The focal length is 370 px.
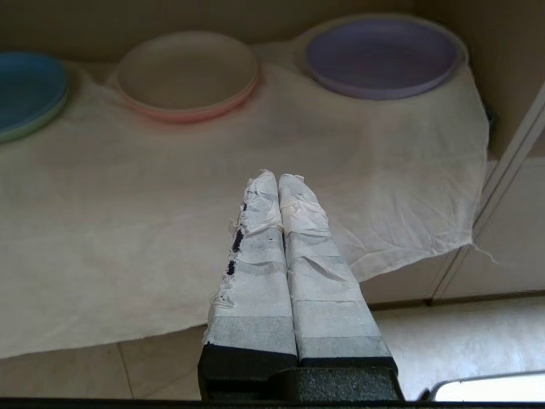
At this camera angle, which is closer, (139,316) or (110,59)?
(139,316)

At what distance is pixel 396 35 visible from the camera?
1.874 ft

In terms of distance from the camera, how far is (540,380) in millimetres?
477

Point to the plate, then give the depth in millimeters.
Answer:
(382,56), 550 millimeters

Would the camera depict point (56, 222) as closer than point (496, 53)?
Yes

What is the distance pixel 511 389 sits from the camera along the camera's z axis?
46.7cm

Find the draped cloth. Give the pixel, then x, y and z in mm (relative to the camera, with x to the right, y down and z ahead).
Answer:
(109, 226), at (-197, 27, 429)

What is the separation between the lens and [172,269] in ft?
1.44

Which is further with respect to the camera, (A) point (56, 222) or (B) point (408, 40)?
(B) point (408, 40)

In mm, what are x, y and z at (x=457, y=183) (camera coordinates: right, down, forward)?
(238, -26, 489)

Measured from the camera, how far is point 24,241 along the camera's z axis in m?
0.42

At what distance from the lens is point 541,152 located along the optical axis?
20.35 inches

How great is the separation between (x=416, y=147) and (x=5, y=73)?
62.3 cm

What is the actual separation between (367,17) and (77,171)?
1.611ft

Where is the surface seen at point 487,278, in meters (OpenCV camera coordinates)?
(0.413, 0.142, 0.731)

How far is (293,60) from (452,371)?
632 mm

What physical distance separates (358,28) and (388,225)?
317 millimetres

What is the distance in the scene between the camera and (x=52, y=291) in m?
0.42

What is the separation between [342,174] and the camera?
1.525 ft
